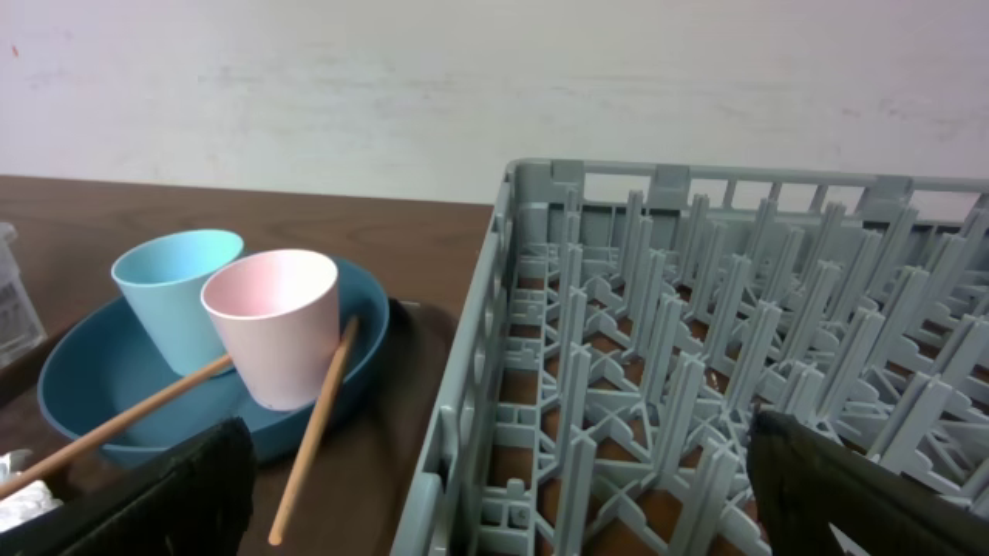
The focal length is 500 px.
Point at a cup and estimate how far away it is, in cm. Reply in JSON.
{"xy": [269, 295], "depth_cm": 32.7}
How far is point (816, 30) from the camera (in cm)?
48.9
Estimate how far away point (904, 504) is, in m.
0.062
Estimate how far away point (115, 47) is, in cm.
59.3
